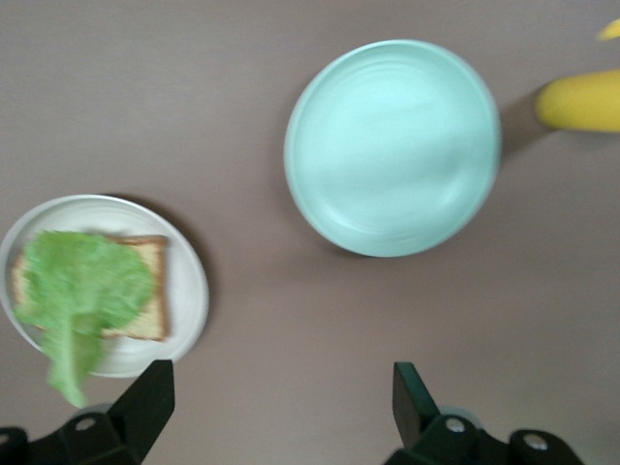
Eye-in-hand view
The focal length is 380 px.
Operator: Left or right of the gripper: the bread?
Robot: Left.
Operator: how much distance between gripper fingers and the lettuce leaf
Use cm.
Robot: Approximately 27.0 centimetres.
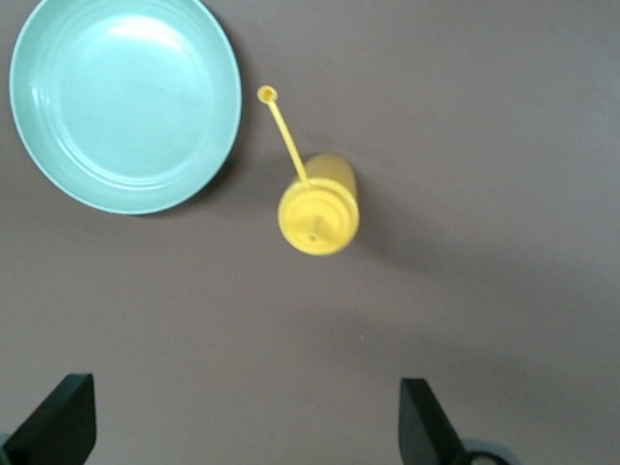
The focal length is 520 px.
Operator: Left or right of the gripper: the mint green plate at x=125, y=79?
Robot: Left.
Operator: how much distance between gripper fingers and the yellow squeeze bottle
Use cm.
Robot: Approximately 14.7 centimetres.
